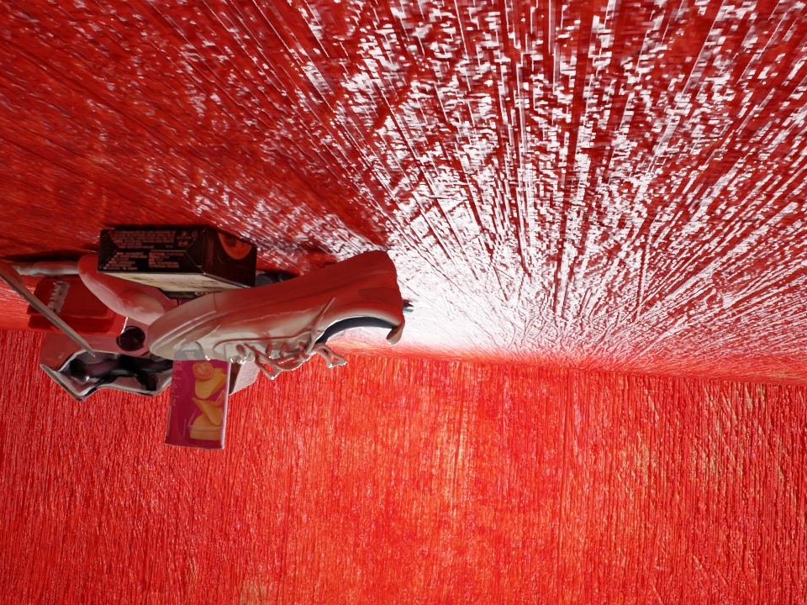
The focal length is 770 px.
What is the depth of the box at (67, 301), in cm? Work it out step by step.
Opposite edges: (25, 312), (126, 317)
Physical span across the view ≈ 12.5 cm
Span in the image = √((126 - 25)² + (317 - 312)²) = 101 px
Distance = focal length · physical span / span in the image = 770 · 12.5 / 101 = 95.3 cm
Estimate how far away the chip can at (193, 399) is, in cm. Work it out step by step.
Opposite edges: (201, 360), (194, 448)
Physical span across the view ≈ 10.3 cm
Span in the image = √((201 - 194)² + (448 - 360)²) = 88 px
Distance = focal length · physical span / span in the image = 770 · 10.3 / 88 = 90.1 cm
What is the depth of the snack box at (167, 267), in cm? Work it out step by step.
Opposite edges: (98, 262), (256, 262)
Physical span across the view ≈ 14.9 cm
Span in the image = 256 - 98 = 158 px
Distance = focal length · physical span / span in the image = 770 · 14.9 / 158 = 72.6 cm
